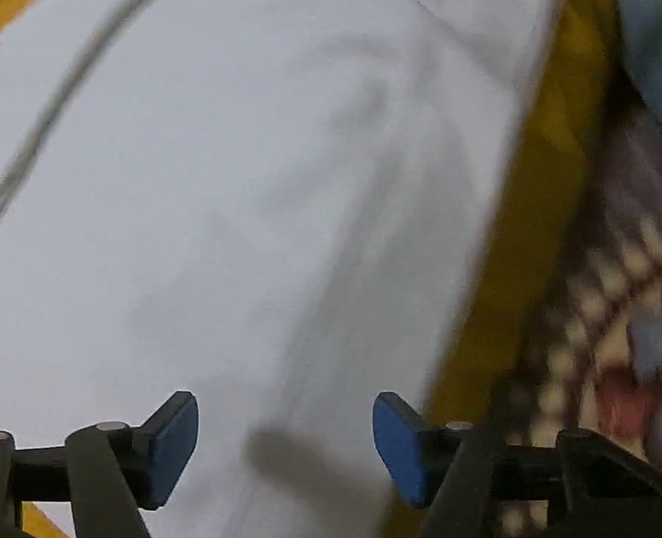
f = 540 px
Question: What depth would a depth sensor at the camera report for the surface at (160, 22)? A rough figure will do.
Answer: I'd estimate 0.31 meters.

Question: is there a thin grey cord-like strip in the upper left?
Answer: yes, there is

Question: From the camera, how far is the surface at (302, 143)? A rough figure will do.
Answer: The camera is 0.20 meters from the surface at (302, 143).

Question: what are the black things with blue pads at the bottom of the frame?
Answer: gripper fingers

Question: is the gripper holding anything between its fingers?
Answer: No, the gap between the fingers is empty.

